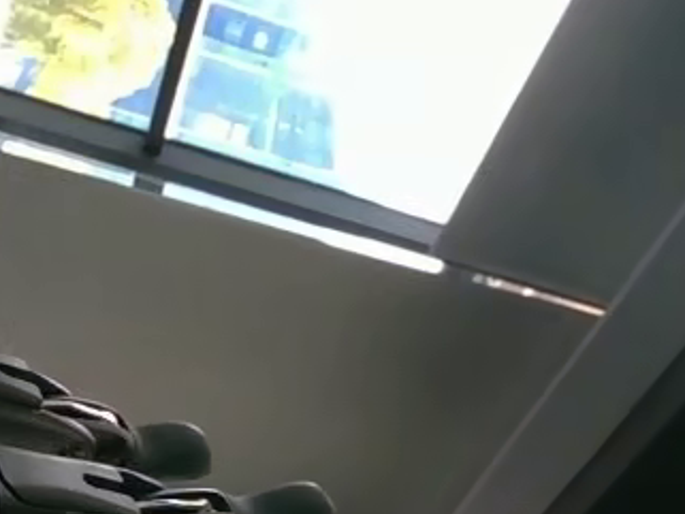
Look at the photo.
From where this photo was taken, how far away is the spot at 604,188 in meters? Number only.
3.00
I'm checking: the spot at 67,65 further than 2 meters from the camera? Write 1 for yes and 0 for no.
1
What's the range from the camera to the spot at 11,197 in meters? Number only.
2.95
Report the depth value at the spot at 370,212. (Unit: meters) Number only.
3.21
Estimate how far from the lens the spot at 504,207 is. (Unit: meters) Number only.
3.04
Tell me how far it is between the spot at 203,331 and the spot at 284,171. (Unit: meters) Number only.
0.67
